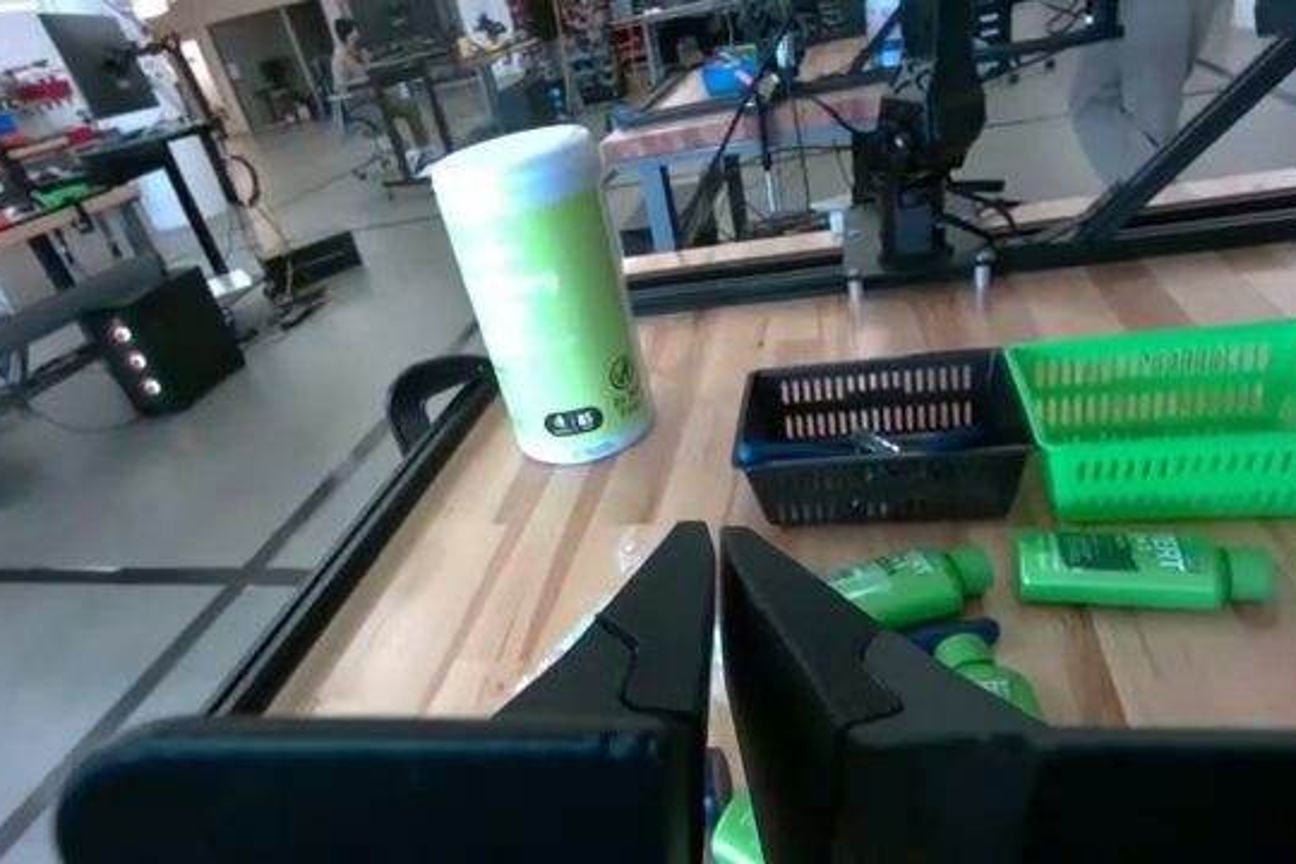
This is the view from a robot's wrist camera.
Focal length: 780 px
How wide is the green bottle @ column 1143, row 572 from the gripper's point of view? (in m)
0.033 metres.
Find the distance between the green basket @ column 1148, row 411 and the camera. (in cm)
45.1 centimetres.
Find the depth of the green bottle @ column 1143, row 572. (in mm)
335 millimetres.
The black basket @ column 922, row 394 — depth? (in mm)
484 millimetres.
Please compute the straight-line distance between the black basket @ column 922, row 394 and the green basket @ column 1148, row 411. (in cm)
12.6 centimetres.
